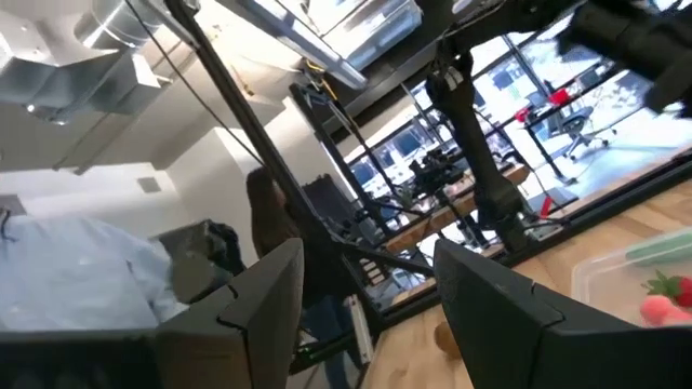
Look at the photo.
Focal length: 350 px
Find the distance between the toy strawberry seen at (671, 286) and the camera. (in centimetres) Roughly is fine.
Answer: From where the picture was taken, the toy strawberry seen at (671, 286) is about 38 centimetres away.
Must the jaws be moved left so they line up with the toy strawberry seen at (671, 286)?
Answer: no
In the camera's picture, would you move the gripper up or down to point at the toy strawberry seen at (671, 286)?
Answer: Judging by the wrist camera, the tool tip reaches alignment with the toy strawberry seen at (671, 286) by moving down.
